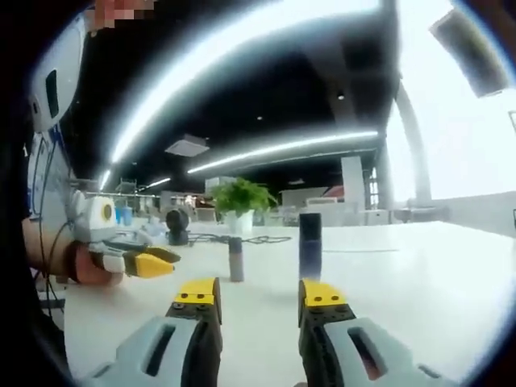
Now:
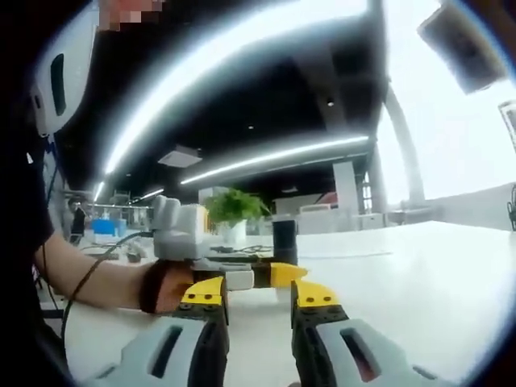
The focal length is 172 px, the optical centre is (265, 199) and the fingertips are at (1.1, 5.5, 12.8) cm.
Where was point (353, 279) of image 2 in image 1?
[358, 274]
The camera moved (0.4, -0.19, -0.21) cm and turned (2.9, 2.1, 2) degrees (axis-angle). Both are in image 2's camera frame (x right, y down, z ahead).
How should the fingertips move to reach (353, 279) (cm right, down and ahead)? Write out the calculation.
In image 1: (358, 274)
Lens distortion: too large to triangulate
Depth ~ 25.9 cm
Right of the camera ~ 16.0 cm
Down from the camera ~ 14.7 cm
Offset = (right, down, depth) - fingertips = (16.0, 14.7, 25.9) - (1.1, 5.5, 12.8) = (14.9, 9.2, 13.1) cm
Between the fingers? no
